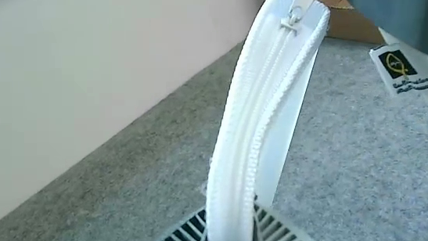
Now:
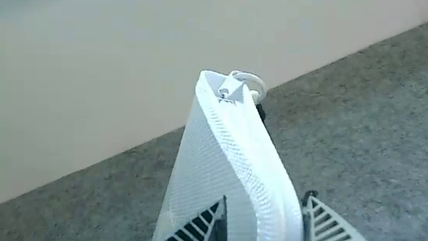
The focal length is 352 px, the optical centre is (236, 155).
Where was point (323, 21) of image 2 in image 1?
[139, 65]
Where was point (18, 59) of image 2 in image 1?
out of view
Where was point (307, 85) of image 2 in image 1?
[142, 128]
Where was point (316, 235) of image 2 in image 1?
on the gripper
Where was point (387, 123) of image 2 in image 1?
hidden
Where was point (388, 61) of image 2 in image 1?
[209, 89]
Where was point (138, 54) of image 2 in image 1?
out of view
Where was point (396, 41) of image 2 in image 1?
[213, 68]
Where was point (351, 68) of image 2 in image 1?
[179, 102]
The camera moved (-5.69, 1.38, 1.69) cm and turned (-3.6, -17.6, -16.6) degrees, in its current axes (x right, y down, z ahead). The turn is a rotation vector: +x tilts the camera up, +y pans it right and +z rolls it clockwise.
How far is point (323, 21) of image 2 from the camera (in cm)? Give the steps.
In image 1: (139, 65)
Lens distortion: small
Without the rotation = (139, 65) rotated by (3.6, 17.6, 16.6) degrees = (280, 35)
Disparity in x = 280 - 323 = -43 px
Pixels from centre = 280 - 236 = 44 px
Depth = (focal length · move right - pixels from centre · move ahead) / disparity = (352 · (-5.69) - 44 · 1.69) / (-43) = (-2002.88 - 74.36) / (-43) = -2077.24 / (-43) = 48.3 cm
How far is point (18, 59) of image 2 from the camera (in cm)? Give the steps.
In image 1: out of view, so can't triangulate
Depth by eye ≈ 38.5 cm
